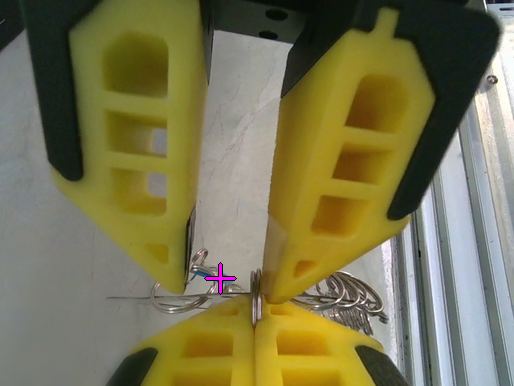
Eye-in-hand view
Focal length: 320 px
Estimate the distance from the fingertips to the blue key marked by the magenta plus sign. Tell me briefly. About 0.171 metres.
